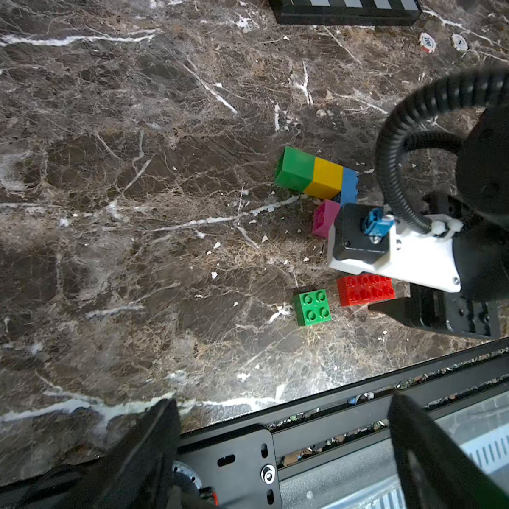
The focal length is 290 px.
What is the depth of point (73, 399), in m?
0.240
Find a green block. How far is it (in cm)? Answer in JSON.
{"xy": [311, 303], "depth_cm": 30.4}
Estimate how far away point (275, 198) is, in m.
0.348
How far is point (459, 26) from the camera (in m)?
0.581
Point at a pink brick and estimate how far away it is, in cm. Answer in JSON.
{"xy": [325, 214], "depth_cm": 32.9}
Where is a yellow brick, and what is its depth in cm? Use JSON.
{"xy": [328, 172], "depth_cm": 34.3}
